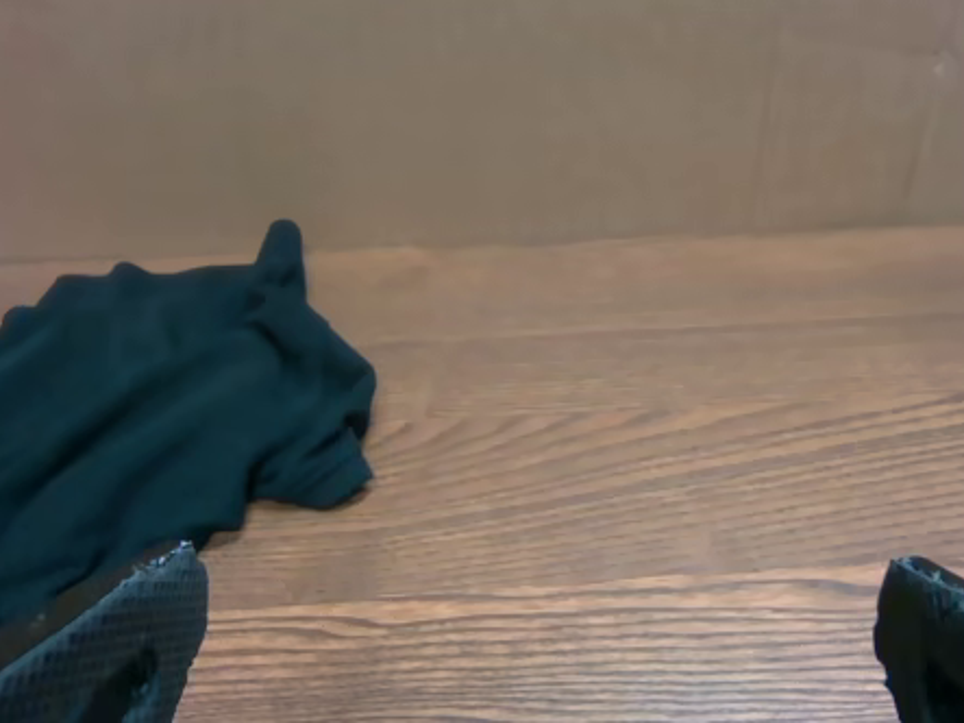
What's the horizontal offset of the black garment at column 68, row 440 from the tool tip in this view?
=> left by 22.8 cm
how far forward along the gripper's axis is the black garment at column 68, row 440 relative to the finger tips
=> 20.6 cm
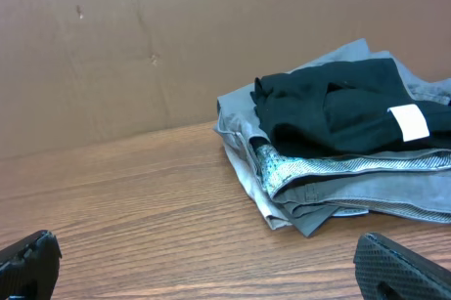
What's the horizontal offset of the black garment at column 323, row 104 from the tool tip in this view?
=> right by 12.1 cm
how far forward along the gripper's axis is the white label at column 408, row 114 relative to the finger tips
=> 21.2 cm
